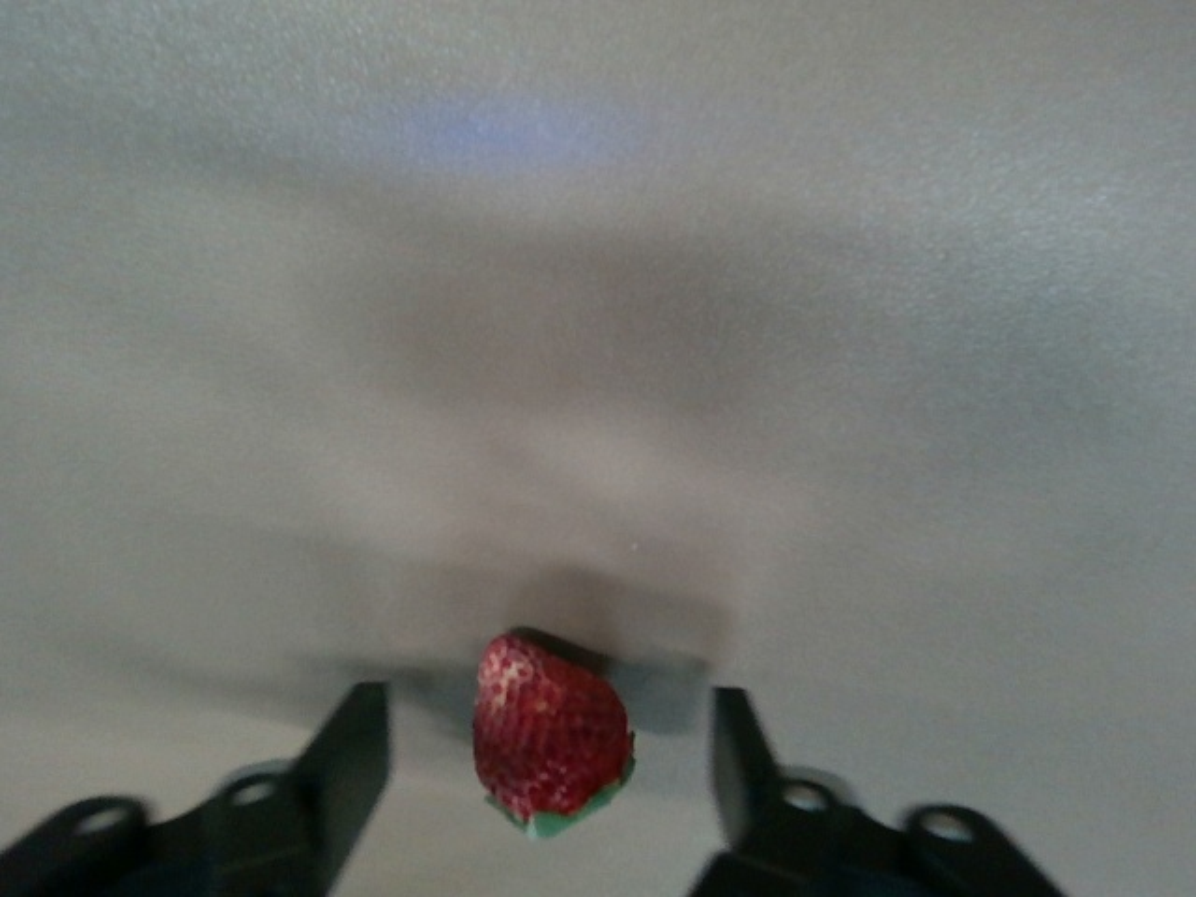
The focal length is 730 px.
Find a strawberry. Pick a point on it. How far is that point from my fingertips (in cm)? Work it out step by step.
Where the fingertips would meet: pixel (555, 714), depth ≈ 16.4 cm
Strawberry: pixel (554, 737), depth ≈ 13.5 cm
Ahead = object depth - fingertip depth = 13.5 - 16.4 = -2.9 cm
Right of the fingertips ≈ 0.2 cm
Down from the fingertips ≈ -0.6 cm
Total distance = √(ahead² + right² + down²) = √((-2.9)² + 0.2² + (-0.6)²) = 3.0 cm
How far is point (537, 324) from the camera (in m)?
0.127
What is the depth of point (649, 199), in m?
0.120
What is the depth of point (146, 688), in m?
0.154
